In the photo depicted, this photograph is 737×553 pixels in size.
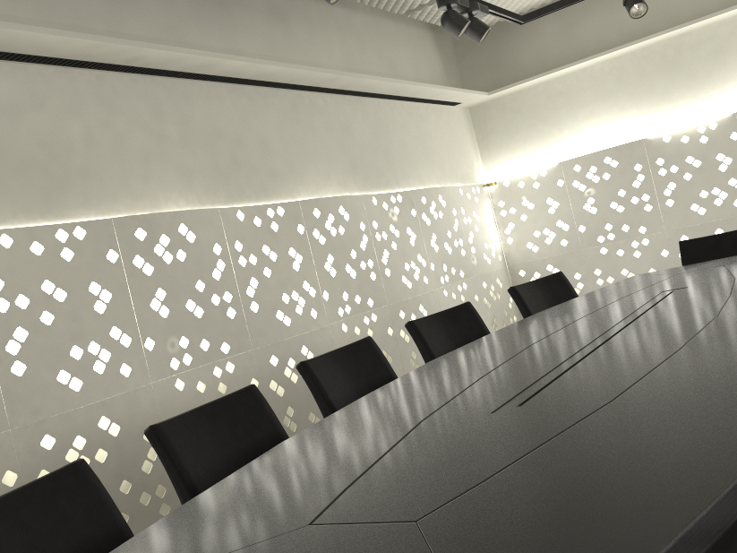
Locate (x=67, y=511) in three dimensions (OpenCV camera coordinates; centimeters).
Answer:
(-57, 44, 151)

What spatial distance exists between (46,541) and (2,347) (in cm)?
133

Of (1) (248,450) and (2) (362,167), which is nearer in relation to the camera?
(1) (248,450)

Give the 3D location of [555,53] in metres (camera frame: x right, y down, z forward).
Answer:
(1.37, -1.63, 5.77)

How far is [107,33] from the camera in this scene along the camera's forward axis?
3290mm

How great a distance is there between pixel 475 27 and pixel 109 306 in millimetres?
2018

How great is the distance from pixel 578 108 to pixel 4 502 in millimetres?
5099

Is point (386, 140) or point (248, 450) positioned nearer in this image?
point (248, 450)

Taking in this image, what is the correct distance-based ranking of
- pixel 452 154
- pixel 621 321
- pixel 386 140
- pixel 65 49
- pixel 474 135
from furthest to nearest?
pixel 474 135
pixel 452 154
pixel 386 140
pixel 65 49
pixel 621 321

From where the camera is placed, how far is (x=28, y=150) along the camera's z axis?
9.44 feet

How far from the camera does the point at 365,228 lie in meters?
4.51

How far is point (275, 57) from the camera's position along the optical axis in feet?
13.8

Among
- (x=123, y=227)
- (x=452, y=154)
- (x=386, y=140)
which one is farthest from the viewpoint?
(x=452, y=154)

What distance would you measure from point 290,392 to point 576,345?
185 centimetres

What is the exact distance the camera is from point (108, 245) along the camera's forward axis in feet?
9.91

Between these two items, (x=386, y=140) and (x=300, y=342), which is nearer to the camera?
(x=300, y=342)

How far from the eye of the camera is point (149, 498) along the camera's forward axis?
117 inches

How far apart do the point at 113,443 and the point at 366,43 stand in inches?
125

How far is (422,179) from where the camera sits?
5.32m

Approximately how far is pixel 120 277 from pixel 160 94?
3.00ft

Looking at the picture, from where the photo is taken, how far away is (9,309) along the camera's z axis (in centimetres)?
264

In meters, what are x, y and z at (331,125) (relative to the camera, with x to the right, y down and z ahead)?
(-0.21, -0.87, 4.55)

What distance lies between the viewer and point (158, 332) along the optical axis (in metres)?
3.14
